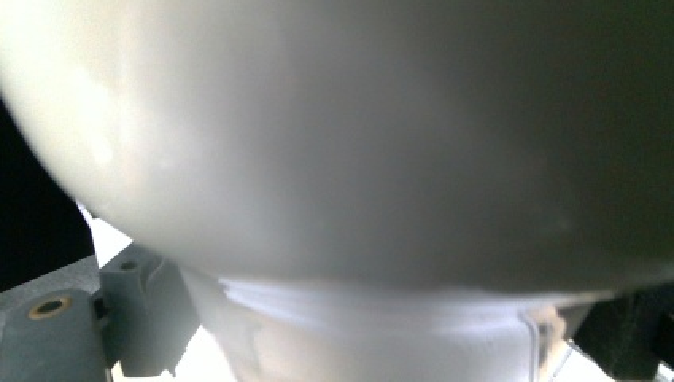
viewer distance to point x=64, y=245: 1.255 m
